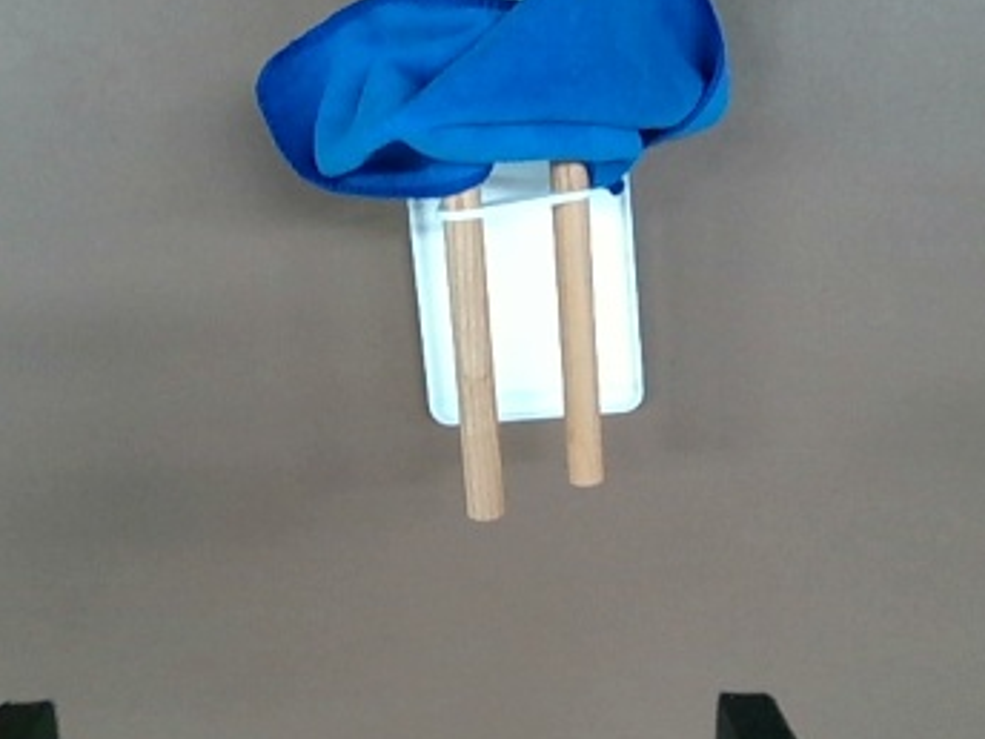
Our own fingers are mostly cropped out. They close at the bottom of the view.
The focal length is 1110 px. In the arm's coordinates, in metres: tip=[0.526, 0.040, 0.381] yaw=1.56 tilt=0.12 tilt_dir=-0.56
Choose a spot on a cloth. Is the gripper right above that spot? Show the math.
Cloth: at (408, 93)
Where the gripper would land: (480, 332)
Offset right in the image ≈ -0.020 m
Offset up in the image ≈ 0.089 m
Image right, in the arm's axes = (cos(yaw), sin(yaw)) = (cos(1.56), sin(1.56)) = (0.011, 1.000)
Image up, in the arm's axes = (-sin(yaw), cos(yaw)) = (-1.000, 0.011)
Move = offset right · image right + offset up · image up = -0.020 · (0.011, 1.000) + 0.089 · (-1.000, 0.011) = (-0.089, -0.019) m
New position = tip + move = (0.526, 0.040) + (-0.089, -0.019) = (0.437, 0.021) m
Length of the move = √((-0.089)² + (-0.019)²) = 0.091 m
Lined up (within 0.02 m)? 0.091 ≥ 0.02, so no
